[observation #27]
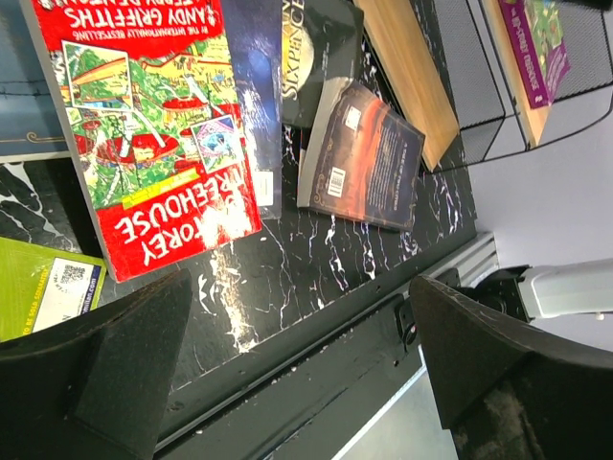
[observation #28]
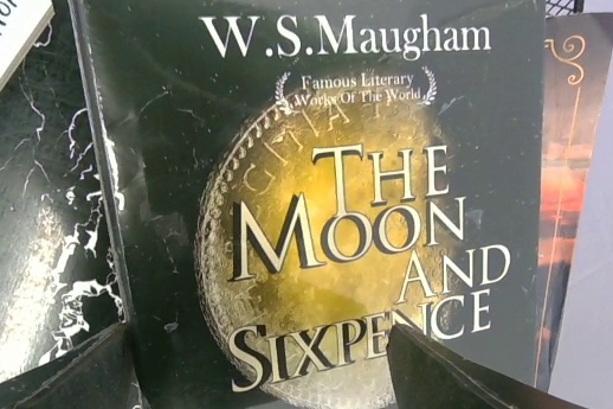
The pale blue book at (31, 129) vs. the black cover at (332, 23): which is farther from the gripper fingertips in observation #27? The black cover
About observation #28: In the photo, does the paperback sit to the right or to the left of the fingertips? Right
